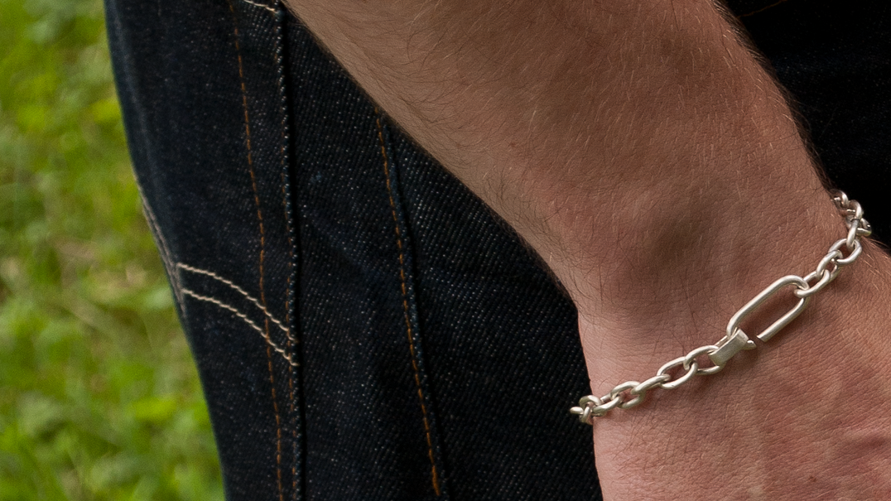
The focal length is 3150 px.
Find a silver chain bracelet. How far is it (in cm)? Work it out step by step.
Position in the image: (735, 323)
Edge pixels: (584, 424), (870, 229)
Span in the image = sqrt((870 - 584)**2 + (424 - 229)**2) = 346 px
Physical span ~ 6.8 cm
Distance from the camera = focal length * physical span / span in the image = 3150 * 6.8 / 346 = 61.9 cm
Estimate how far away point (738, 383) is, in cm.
61.3
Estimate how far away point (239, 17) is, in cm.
68.3
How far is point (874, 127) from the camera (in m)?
0.679
